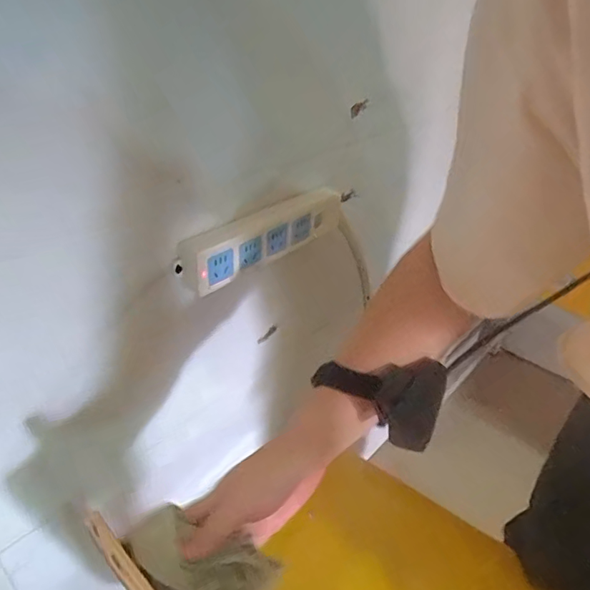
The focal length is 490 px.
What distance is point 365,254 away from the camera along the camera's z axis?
2.663 ft

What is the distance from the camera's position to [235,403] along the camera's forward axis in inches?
28.10

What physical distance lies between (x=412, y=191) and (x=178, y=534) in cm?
61.6

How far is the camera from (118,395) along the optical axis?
52.7 cm

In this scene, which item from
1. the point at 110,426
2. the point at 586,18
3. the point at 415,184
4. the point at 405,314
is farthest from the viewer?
the point at 415,184

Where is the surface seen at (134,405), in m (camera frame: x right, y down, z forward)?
(-0.181, 0.124, 0.552)

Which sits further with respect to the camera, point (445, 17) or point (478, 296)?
point (445, 17)

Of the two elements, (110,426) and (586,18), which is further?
(110,426)

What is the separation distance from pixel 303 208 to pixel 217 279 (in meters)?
0.149

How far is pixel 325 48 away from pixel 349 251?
294 mm

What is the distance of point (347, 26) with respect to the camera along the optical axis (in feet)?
1.765

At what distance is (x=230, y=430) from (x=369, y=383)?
0.395 m

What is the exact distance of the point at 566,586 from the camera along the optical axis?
613 millimetres

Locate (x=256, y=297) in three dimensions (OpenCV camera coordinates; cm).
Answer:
(-5.0, 0.3, 62.9)

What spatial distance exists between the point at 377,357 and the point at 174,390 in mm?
292

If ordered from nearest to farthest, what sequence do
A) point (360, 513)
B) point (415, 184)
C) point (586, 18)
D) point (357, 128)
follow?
point (586, 18) < point (357, 128) < point (360, 513) < point (415, 184)

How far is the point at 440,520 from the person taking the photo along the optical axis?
723mm

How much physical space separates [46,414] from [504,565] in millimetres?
625

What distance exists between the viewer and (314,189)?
0.650 meters

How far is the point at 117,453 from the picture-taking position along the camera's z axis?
1.847 feet

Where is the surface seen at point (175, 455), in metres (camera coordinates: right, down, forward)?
(-0.158, 0.213, 0.653)

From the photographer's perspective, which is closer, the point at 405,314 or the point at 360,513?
the point at 405,314

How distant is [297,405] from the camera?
832mm
